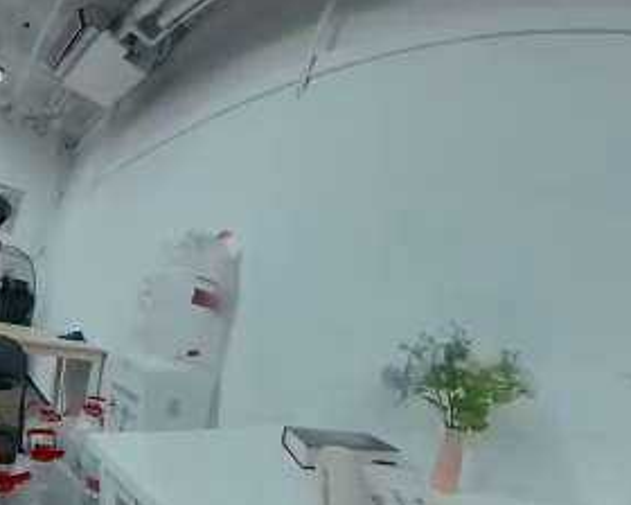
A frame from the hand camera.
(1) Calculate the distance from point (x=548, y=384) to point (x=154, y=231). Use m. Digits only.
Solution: 2.089
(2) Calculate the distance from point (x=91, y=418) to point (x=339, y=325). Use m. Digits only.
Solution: 1.468
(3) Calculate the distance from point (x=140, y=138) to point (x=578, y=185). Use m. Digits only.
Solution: 3.084
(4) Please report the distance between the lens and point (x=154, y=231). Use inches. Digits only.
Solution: 80.1
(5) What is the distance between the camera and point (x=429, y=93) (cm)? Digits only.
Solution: 112.3
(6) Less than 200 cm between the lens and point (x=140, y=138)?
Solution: nope
